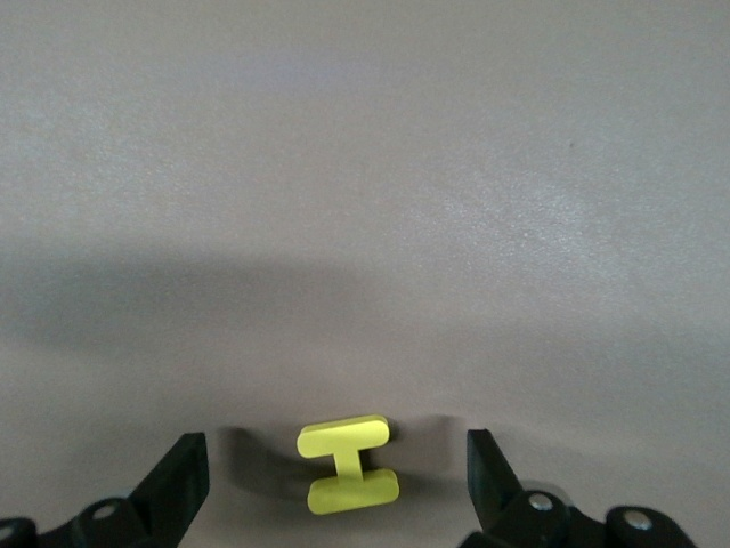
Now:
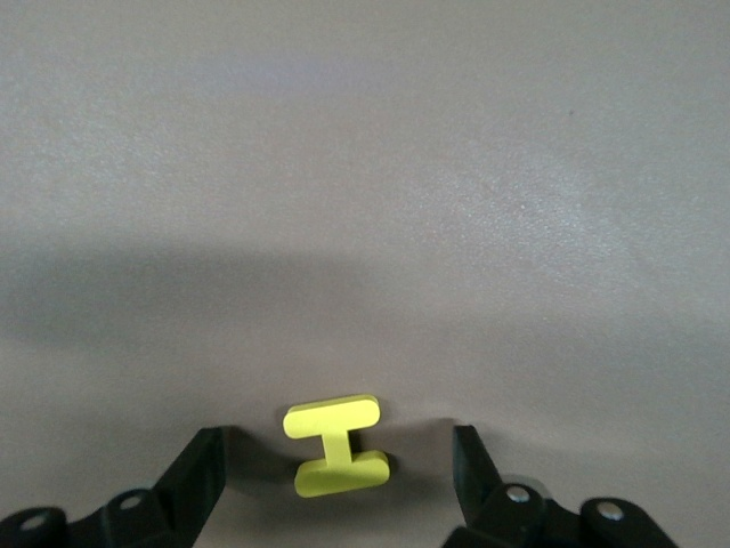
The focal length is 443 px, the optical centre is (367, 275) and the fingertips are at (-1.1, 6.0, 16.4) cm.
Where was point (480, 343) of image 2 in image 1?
[486, 365]
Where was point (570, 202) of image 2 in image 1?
[571, 230]
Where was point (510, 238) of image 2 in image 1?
[514, 264]
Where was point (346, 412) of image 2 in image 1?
[356, 432]
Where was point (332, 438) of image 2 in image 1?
[343, 458]
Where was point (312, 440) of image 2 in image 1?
[324, 458]
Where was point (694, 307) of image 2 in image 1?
[691, 330]
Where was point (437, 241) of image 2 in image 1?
[443, 268]
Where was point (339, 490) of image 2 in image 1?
[350, 508]
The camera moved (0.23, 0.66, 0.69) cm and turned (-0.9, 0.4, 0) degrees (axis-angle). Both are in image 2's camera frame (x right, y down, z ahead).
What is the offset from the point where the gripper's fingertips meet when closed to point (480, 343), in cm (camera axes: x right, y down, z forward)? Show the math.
Match in image 1: (486, 365)
Lens distortion: small
With the camera's turn undone = (486, 365) rotated by (0.9, -0.4, 0) degrees = (482, 358)
Disparity in y = 358 − 343 = 15 px
Pixels from centre = 358 − 275 = 83 px
Depth = (focal length × move down − pixels from centre × move ahead) / disparity = (443 × 0.66 − 83 × 0.69) / 15 = (292.38 − 57.27) / 15 = 235.11 / 15 = 15.7 cm
Right of the camera = (x − centre x) × depth / focal length = (480 − 367) × 15.7 / 443 = 4.0 cm
Down from the camera = (y − centre y) × depth / focal length = (343 − 275) × 15.7 / 443 = 2.4 cm
Offset = (right, down, depth) − fingertips = (4.0, 2.4, 15.7) − (-1.1, 6.0, 16.4) = (5.1, -3.6, -0.7) cm
Between the fingers? no
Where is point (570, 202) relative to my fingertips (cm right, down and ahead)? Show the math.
Match in image 1: (571, 230)
Lens distortion: small
With the camera's turn undone = (571, 230) rotated by (0.9, -0.4, 0) degrees = (568, 223)
Disparity in y = 223 − 202 = 21 px
Pixels from centre = 223 − 275 = -52 px
Depth = (focal length × move down − pixels from centre × move ahead) / disparity = (443 × 0.66 − (-52) × 0.69) / 21 = (292.38 − (-35.88)) / 21 = 328.26 / 21 = 15.6 cm
Right of the camera = (x − centre x) × depth / focal length = (570 − 367) × 15.6 / 443 = 7.1 cm
Down from the camera = (y − centre y) × depth / focal length = (202 − 275) × 15.6 / 443 = -2.6 cm
Offset = (right, down, depth) − fingertips = (7.1, -2.6, 15.6) − (-1.1, 6.0, 16.4) = (8.2, -8.6, -0.8) cm
Between the fingers? no
